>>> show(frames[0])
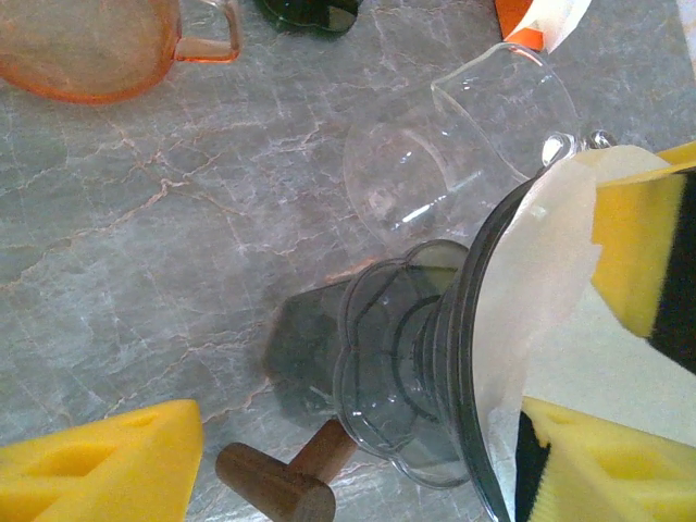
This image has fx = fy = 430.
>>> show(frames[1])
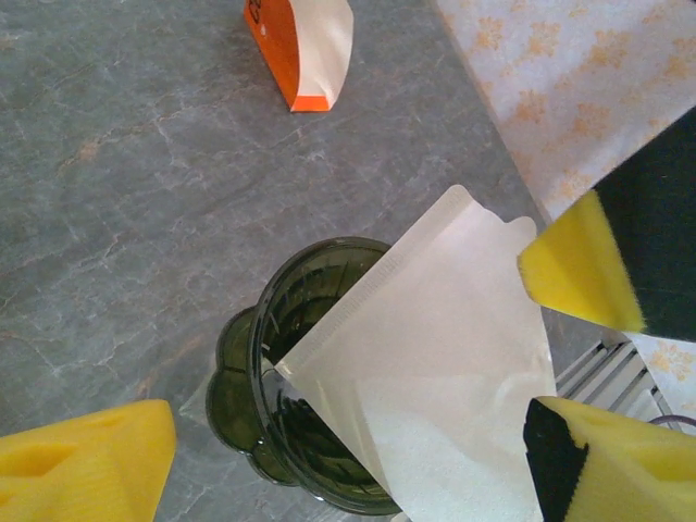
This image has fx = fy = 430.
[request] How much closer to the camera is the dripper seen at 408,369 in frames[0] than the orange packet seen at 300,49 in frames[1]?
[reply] 0.229 m
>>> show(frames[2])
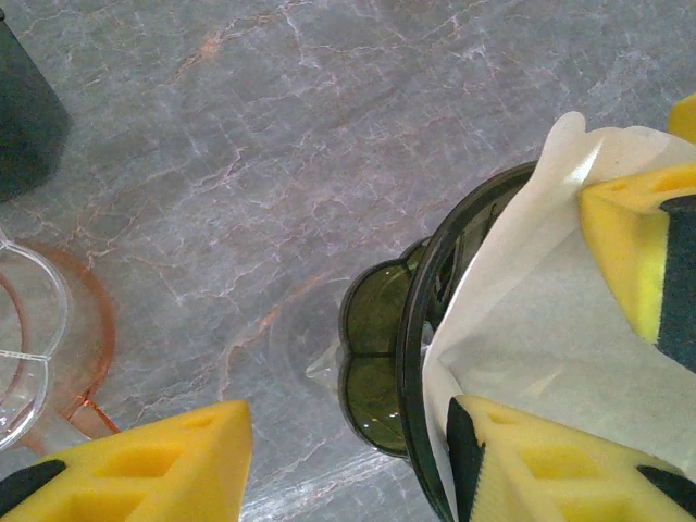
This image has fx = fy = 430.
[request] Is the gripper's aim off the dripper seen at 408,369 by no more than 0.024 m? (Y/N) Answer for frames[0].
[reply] N
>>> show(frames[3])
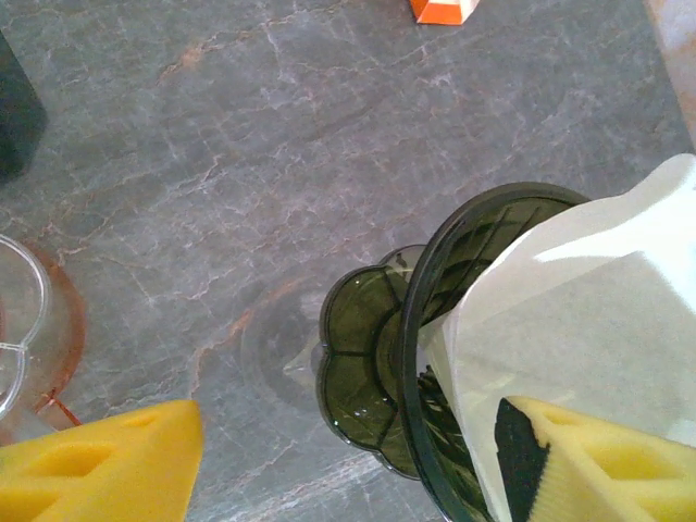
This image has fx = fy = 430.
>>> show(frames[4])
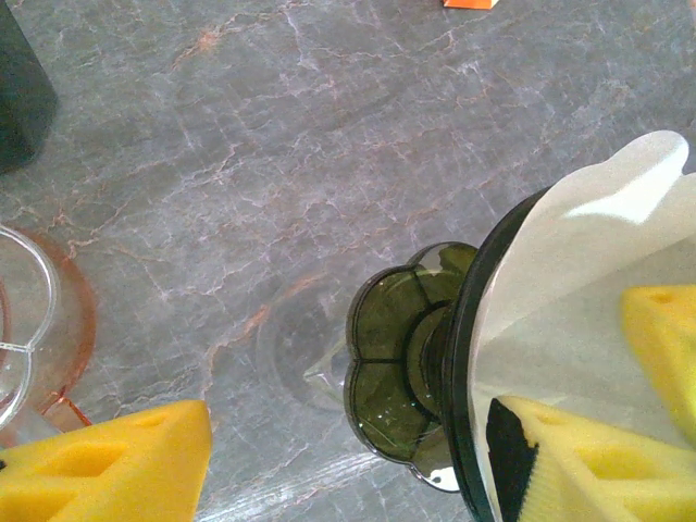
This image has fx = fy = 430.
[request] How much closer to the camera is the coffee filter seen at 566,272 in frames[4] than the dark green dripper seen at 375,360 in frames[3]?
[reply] 0.051 m
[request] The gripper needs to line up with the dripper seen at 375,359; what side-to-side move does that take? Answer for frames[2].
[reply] right by 0.010 m
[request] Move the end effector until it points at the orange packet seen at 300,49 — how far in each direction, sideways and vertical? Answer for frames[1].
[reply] left by 0.045 m, then up by 0.078 m
